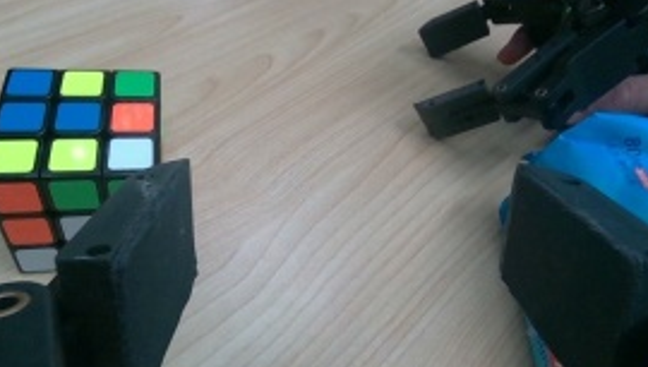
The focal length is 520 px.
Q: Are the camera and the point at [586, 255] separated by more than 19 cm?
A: No.
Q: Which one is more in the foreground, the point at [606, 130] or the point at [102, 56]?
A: The point at [606, 130].
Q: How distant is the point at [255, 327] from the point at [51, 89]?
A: Approximately 11.7 cm.
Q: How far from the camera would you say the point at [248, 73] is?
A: Approximately 30.4 cm.
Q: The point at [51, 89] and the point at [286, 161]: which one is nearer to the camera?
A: The point at [51, 89].
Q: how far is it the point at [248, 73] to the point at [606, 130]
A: Approximately 18.7 cm.
